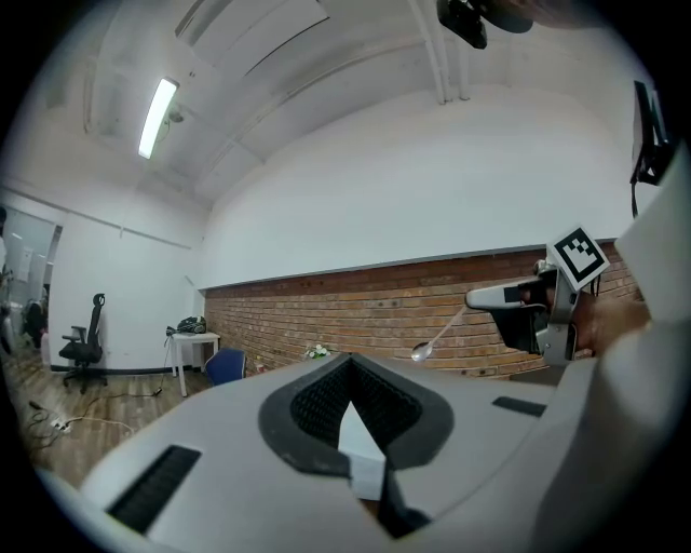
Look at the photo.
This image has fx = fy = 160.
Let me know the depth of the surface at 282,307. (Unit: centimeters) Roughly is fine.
It's 135 centimeters away.
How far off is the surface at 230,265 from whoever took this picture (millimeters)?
Looks like 1659 millimeters.
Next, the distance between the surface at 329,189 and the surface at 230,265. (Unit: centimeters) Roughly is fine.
Best guess: 142 centimeters.
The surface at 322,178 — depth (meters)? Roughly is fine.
It's about 1.21 meters away.
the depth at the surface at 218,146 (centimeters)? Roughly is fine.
Depth: 145 centimeters.
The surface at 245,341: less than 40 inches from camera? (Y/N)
N
